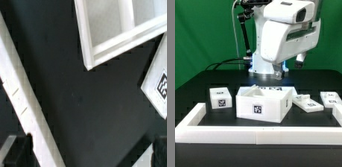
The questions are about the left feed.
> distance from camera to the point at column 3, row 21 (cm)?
Approximately 18.7 centimeters.
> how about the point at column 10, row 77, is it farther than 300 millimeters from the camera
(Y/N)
N
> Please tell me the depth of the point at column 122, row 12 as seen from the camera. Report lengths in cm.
The depth is 19.1 centimeters.
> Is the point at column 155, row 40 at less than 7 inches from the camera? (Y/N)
N
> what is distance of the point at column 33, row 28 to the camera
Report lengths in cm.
About 19.5 centimeters from the camera.
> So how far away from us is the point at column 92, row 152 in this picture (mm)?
The camera is 222 millimeters from the point at column 92, row 152.
